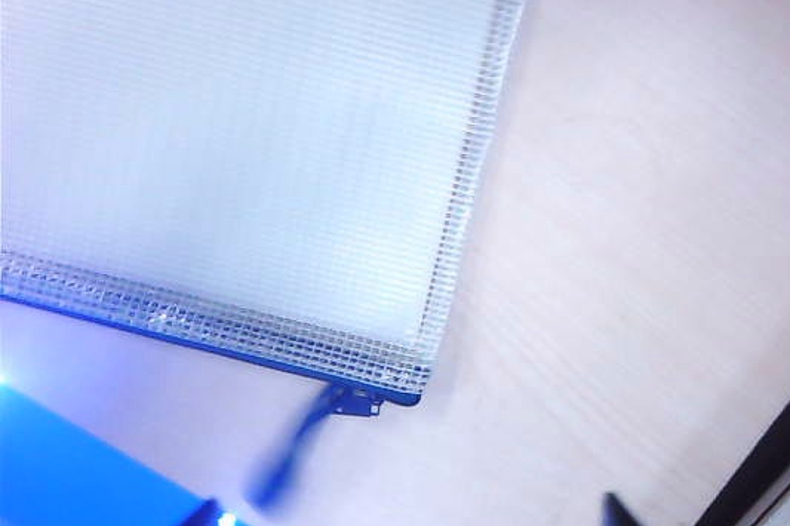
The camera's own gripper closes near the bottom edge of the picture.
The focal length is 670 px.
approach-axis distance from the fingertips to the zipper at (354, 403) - 127 mm
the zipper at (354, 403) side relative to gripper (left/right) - left
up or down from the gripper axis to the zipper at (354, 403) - down
